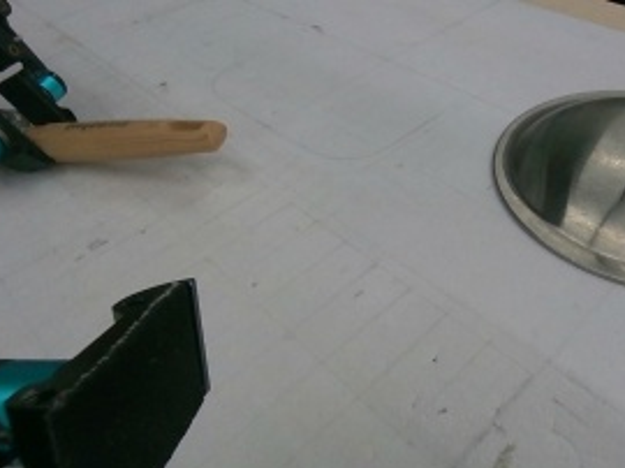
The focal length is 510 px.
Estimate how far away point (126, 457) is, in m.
0.066
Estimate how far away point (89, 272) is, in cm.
22.1
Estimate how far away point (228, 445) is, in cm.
16.7
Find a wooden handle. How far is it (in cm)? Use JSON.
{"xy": [82, 142], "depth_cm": 26.0}
